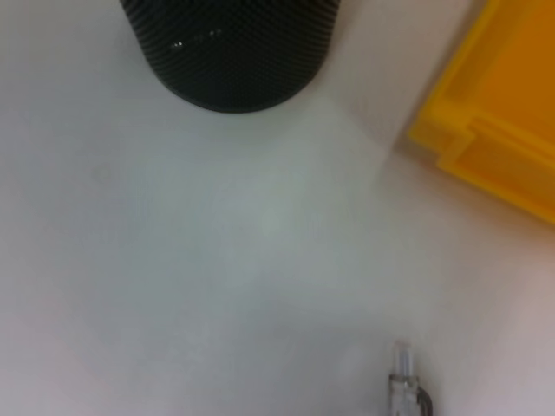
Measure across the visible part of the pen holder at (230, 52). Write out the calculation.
Real size ≈ 6.8 cm
Opposite edges: (145, 56), (325, 56)
Size in pixels = 325 - 145 = 180 px
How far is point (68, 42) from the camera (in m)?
0.213
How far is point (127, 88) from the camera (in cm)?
21.0
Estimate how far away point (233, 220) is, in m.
0.202
